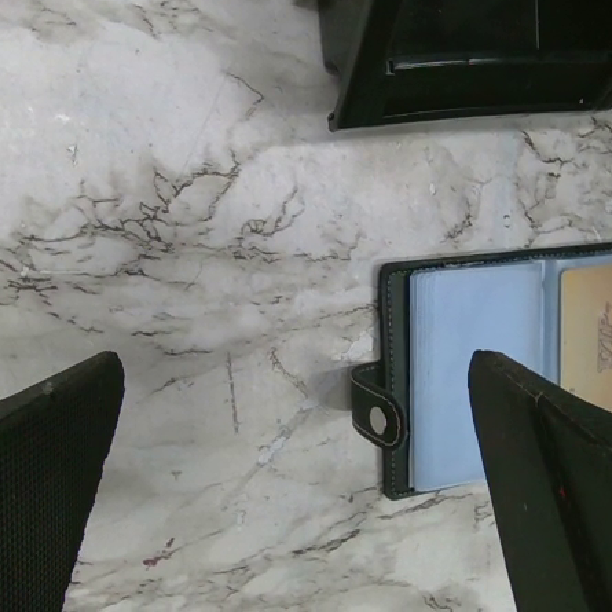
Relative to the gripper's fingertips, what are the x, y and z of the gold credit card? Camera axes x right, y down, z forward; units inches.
(5.5, 0.7, 5.2)
